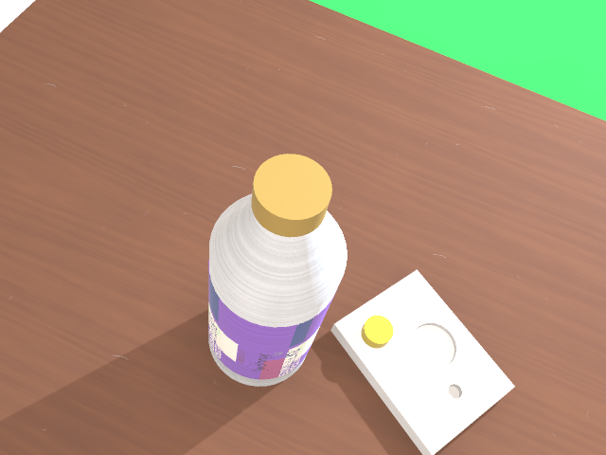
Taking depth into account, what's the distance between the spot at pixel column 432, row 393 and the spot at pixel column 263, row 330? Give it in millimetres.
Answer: 134
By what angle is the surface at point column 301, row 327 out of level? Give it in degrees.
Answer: 90
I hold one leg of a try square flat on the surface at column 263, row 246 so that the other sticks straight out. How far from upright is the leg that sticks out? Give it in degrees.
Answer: 61
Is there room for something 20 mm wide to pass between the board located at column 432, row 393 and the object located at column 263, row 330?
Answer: no
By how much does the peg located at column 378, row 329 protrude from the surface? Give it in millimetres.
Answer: 8
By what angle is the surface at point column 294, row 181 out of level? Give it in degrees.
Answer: 0
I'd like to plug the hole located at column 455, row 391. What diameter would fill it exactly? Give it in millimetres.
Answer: 9
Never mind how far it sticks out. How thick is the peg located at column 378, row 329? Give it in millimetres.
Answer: 18
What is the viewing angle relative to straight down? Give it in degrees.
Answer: 31
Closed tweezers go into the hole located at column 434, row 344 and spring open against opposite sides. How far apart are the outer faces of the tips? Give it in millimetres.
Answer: 29
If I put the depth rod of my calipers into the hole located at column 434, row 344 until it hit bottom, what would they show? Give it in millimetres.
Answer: 4
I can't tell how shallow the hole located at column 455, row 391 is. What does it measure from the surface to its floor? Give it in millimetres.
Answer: 4
